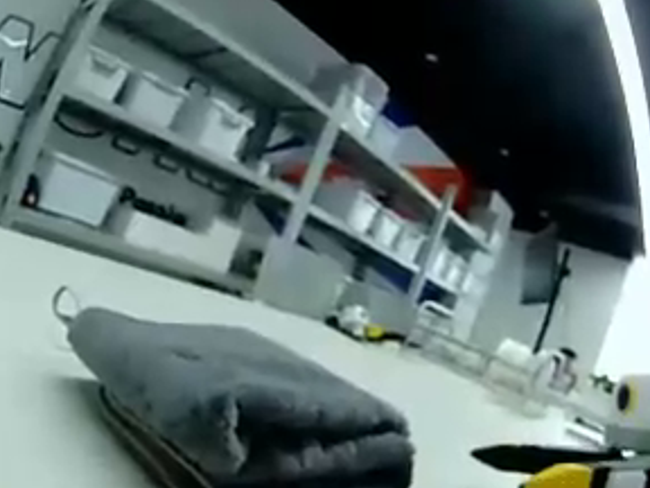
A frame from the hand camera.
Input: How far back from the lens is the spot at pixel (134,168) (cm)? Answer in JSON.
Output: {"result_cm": 262.4}
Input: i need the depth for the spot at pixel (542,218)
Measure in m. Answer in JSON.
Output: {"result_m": 5.652}
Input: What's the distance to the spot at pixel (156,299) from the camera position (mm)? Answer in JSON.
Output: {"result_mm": 734}
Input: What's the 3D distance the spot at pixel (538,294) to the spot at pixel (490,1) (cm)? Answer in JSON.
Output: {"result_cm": 171.5}
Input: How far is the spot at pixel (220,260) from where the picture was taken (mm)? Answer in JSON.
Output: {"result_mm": 2707}
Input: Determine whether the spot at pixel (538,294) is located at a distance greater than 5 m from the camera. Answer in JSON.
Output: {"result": false}
